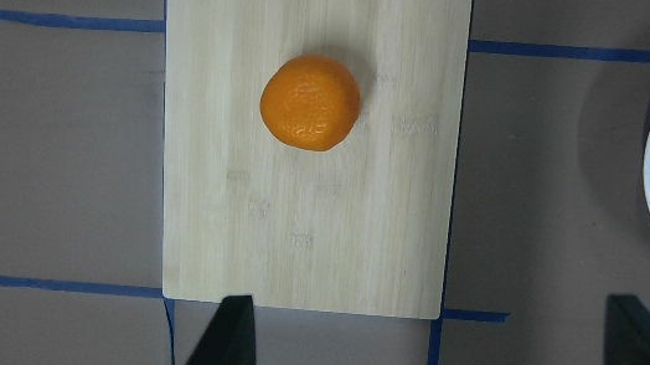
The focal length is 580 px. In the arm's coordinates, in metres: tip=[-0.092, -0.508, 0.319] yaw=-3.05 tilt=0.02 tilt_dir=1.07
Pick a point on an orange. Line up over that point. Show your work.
Orange: pixel (309, 104)
Spot straight below the gripper: (402, 125)
Offset right in the picture ≈ -0.066 m
Offset up in the picture ≈ 0.027 m
Picture right, in the arm's axes = (cos(yaw), sin(yaw)) = (cos(-3.05), sin(-3.05)) = (-0.996, -0.091)
Picture up, in the arm's axes = (-sin(yaw), cos(yaw)) = (0.091, -0.996)
Move = offset right × picture right + offset up × picture up = -0.066 × (-0.996, -0.091) + 0.027 × (0.091, -0.996) = (0.068, -0.021) m
Goal = tip + move = (-0.092, -0.508) + (0.068, -0.021) = (-0.024, -0.529) m
Length of the move = √(0.068² + (-0.021)²) = 0.071 m
Lined up before the move (within 0.02 m)? 0.071 ≥ 0.02, so no
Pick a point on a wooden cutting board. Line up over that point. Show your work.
Wooden cutting board: pixel (340, 229)
Spot straight below the gripper: (402, 125)
Offset right in the picture ≈ -0.053 m
Offset up in the picture ≈ -0.088 m
Picture right, in the arm's axes = (cos(yaw), sin(yaw)) = (cos(-3.05), sin(-3.05)) = (-0.996, -0.091)
Picture up, in the arm's axes = (-sin(yaw), cos(yaw)) = (0.091, -0.996)
Move = offset right × picture right + offset up × picture up = -0.053 × (-0.996, -0.091) + (-0.088) × (0.091, -0.996) = (0.045, 0.092) m
Goal = tip + move = (-0.092, -0.508) + (0.045, 0.092) = (-0.047, -0.416) m
Length of the move = √(0.045² + 0.092²) = 0.102 m
Lined up before the move (within 0.02 m)? 0.102 ≥ 0.02, so no
